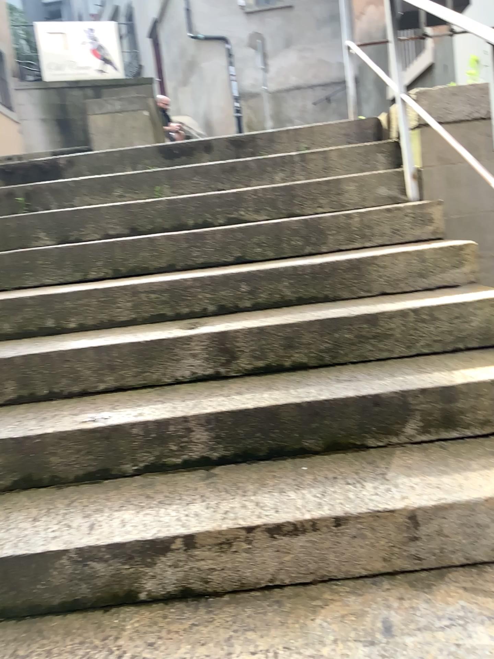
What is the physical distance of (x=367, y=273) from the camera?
2.11 m

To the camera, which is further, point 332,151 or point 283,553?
point 332,151

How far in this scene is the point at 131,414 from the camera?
5.12 ft

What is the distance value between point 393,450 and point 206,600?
0.62 m

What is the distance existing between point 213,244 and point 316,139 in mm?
1201

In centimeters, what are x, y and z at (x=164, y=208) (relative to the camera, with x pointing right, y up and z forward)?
(-40, 55, 266)

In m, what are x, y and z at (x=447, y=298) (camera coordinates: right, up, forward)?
(0.69, 0.08, 1.86)

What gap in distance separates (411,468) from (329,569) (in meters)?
0.33

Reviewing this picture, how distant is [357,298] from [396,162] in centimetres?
101

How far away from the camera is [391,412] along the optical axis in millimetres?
1540

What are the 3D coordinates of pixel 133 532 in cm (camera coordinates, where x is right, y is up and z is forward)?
(-26, -48, 125)

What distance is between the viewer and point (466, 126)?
8.46 ft

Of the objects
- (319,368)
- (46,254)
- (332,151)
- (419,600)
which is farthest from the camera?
(332,151)

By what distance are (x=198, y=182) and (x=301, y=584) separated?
6.98 ft

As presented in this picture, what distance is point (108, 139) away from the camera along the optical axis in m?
4.56

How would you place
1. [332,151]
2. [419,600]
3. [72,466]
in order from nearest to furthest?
[419,600] → [72,466] → [332,151]

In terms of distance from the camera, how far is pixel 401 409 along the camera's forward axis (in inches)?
60.6

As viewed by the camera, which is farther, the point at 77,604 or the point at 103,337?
the point at 103,337

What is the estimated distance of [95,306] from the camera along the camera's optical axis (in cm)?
208

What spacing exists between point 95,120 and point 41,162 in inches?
60.2

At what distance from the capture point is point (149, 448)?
1.54m

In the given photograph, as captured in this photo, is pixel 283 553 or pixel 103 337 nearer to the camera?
pixel 283 553

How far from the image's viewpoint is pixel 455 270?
2.12 m
